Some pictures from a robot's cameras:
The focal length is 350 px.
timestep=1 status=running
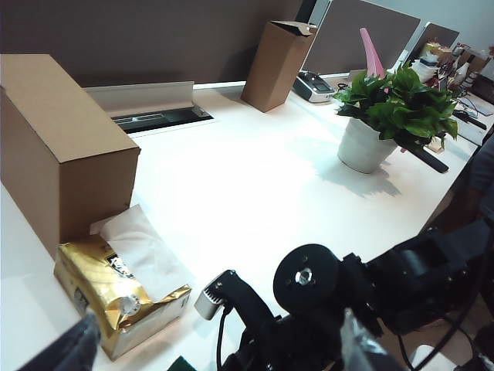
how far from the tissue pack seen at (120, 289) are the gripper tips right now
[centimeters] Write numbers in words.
Thirty-three centimetres.
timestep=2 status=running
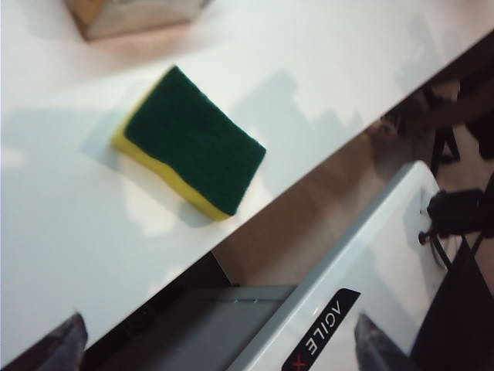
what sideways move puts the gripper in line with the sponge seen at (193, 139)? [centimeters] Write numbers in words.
Left by four centimetres.
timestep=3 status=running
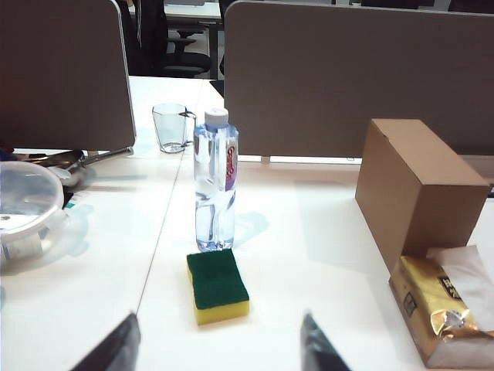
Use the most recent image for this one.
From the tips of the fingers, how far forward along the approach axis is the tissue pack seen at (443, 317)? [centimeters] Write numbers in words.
Twenty-two centimetres.
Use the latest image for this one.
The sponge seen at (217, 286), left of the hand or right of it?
Left.
